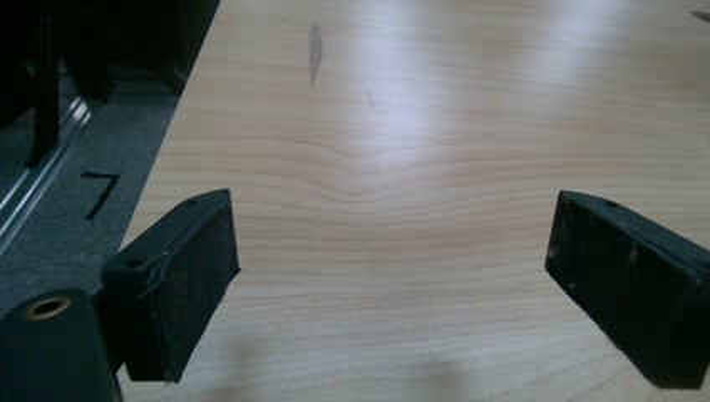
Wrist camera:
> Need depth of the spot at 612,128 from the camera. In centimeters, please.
25.3 cm or so.
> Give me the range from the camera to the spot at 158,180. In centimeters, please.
Looks like 17.9 cm.
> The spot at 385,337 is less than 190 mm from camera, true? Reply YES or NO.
YES
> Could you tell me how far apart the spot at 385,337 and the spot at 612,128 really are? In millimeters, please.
About 228 mm, straight-line.
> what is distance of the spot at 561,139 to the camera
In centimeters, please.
Approximately 23.8 cm.
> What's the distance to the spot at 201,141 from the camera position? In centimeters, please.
About 20.3 cm from the camera.
